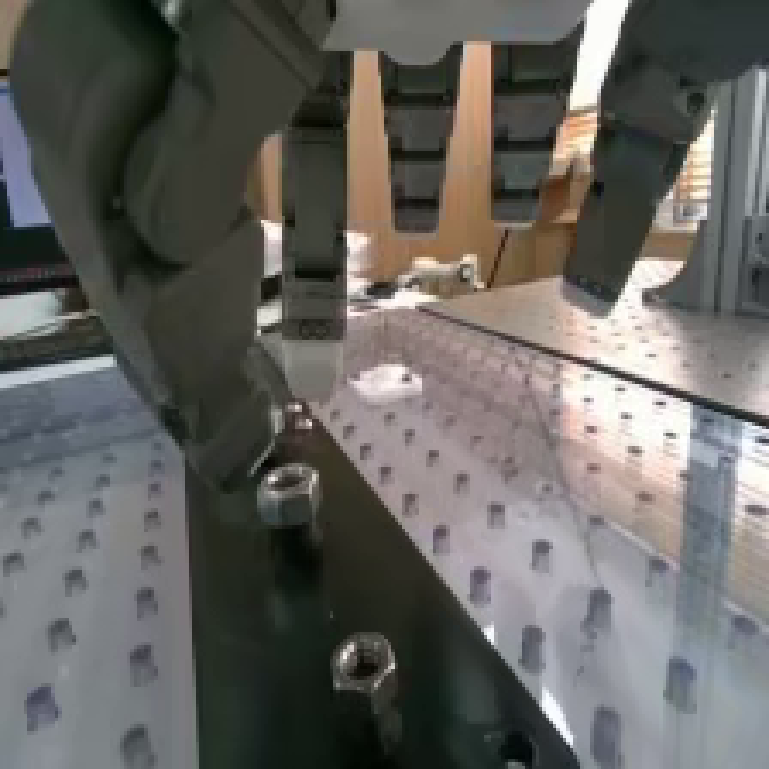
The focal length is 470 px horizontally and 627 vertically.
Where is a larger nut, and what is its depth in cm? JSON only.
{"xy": [290, 496], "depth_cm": 14.8}
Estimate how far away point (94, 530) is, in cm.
19.2
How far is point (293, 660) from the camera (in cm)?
11.7
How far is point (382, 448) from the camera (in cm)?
23.1
